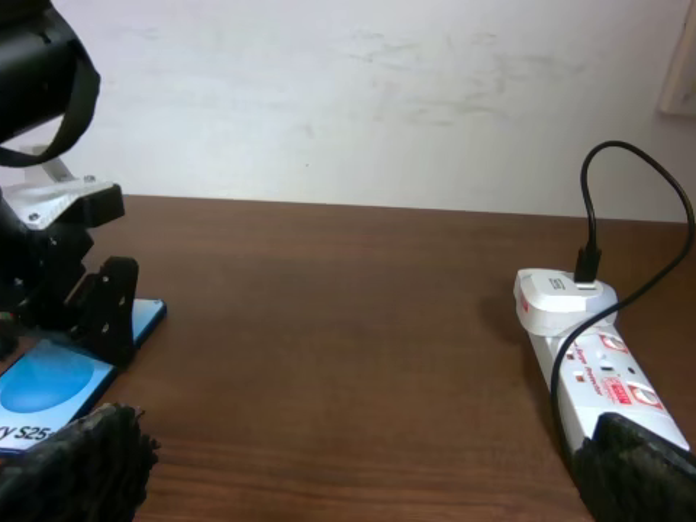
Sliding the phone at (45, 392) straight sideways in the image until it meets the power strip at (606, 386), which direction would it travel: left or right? right
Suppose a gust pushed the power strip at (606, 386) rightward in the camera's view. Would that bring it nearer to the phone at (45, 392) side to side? no
